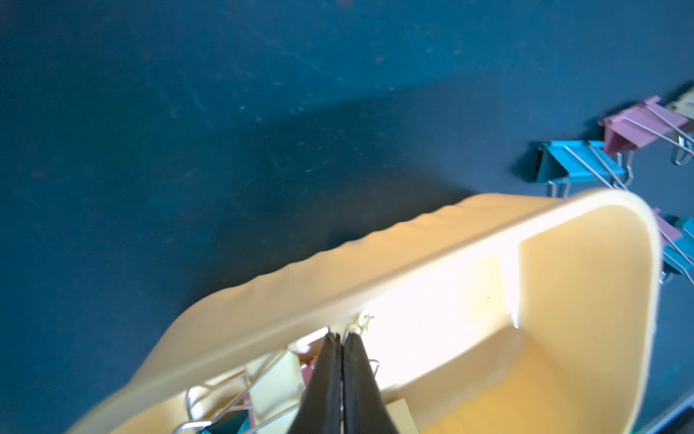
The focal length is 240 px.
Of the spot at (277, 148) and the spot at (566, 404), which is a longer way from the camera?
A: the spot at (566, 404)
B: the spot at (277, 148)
A
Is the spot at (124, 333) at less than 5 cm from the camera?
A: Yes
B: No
B
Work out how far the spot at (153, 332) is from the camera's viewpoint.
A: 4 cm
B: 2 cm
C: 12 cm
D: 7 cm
C
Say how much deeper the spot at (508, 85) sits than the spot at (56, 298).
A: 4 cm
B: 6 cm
A
